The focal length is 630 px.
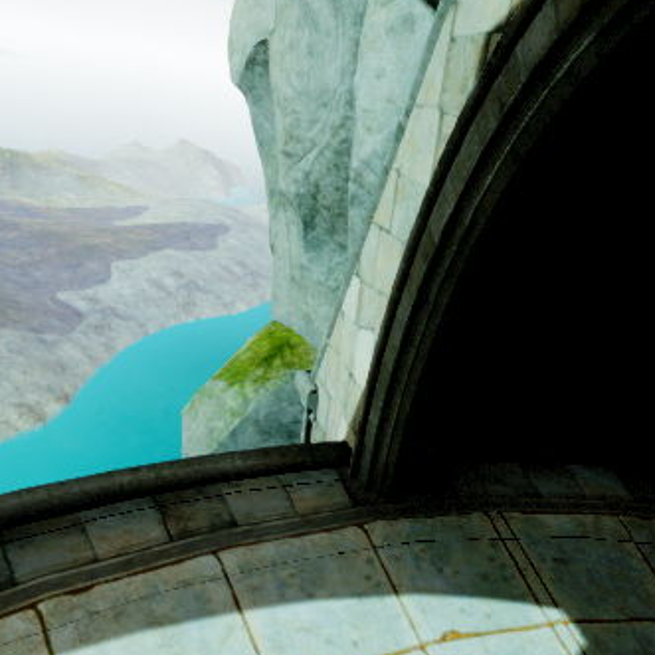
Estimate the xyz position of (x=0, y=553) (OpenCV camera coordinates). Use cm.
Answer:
(-187, 132, 386)

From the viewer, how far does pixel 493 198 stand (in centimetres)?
324

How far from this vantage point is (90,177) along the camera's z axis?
73.2 meters

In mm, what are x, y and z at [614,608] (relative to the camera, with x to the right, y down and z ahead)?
(1816, 1779, 3761)

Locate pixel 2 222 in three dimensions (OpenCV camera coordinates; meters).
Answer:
(-25.06, -8.07, 53.06)

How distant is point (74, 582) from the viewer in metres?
3.68

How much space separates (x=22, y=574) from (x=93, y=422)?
33129 mm

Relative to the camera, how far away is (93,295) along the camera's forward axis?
149ft

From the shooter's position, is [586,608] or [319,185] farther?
[319,185]

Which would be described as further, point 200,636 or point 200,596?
point 200,596

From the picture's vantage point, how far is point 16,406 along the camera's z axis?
33358mm

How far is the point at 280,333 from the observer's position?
7517mm

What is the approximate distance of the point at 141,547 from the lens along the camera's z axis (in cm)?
399

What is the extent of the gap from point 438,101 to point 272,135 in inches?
175

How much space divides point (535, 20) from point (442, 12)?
3.26ft

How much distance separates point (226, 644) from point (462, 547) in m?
1.69

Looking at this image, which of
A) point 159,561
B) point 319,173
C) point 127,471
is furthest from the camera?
point 319,173

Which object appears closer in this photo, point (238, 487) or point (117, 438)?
point (238, 487)

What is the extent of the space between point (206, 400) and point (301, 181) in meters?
2.59

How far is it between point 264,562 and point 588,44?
330 cm

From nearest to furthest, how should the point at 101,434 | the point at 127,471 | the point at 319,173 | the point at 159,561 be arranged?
1. the point at 159,561
2. the point at 127,471
3. the point at 319,173
4. the point at 101,434

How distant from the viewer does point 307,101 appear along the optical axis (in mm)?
5894

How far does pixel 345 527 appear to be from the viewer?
4.31m
